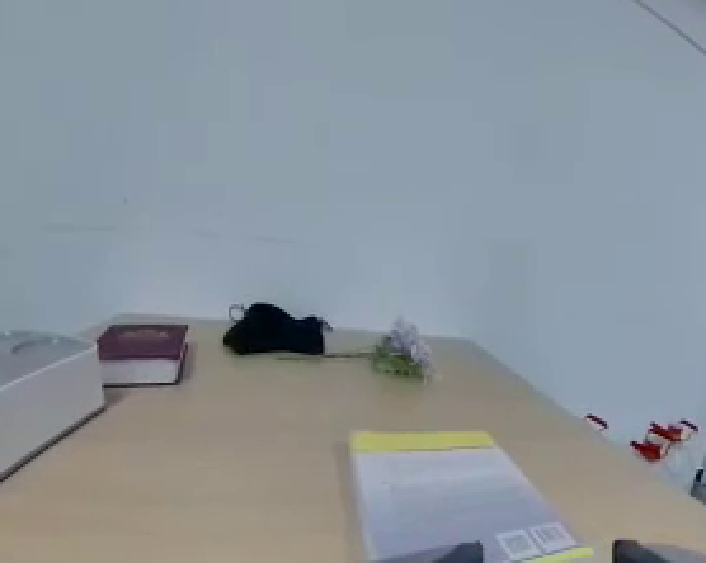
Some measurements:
foreground pick, point (466, 275) vs the book @ (460, 493): the book @ (460, 493)
true distance the book @ (460, 493) to point (270, 130): 99.4 centimetres
point (460, 516) distance to camera: 29.6 centimetres
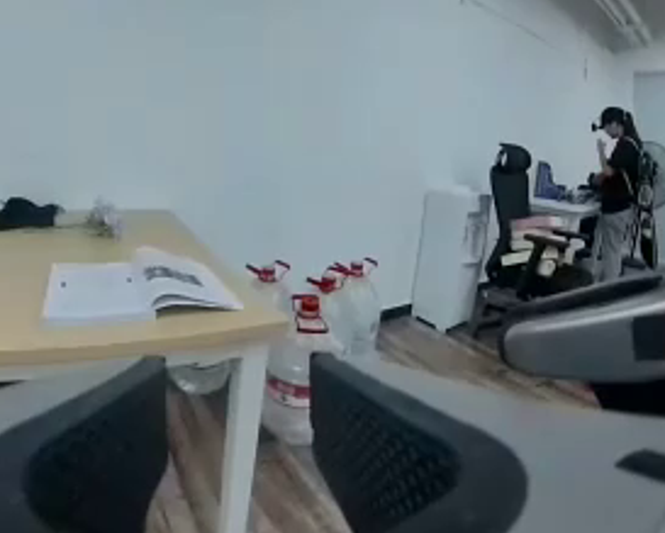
foreground pick, point (505, 42) vs the book @ (140, 285): the book @ (140, 285)
true distance the book @ (140, 285) to point (64, 118): 90.4 centimetres
point (188, 186) distance to camera: 139.0 centimetres
